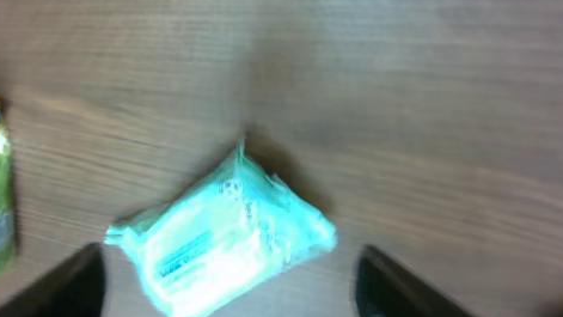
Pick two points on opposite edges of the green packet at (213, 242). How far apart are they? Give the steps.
Real span ~ 11.1 cm
Opposite edges: (143, 288), (292, 192)
Apparent span = sqrt((292 - 143)**2 + (288 - 192)**2) = 177 px
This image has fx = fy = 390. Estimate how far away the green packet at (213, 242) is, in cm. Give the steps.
Distance = focal length * real span / apparent span = 390 * 11.1 / 177 = 24.5 cm
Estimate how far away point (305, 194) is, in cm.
24.5
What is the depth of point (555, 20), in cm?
19.9
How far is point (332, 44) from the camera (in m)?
0.219
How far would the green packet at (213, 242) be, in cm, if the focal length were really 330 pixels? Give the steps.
Distance = focal length * real span / apparent span = 330 * 11.1 / 177 = 20.7 cm
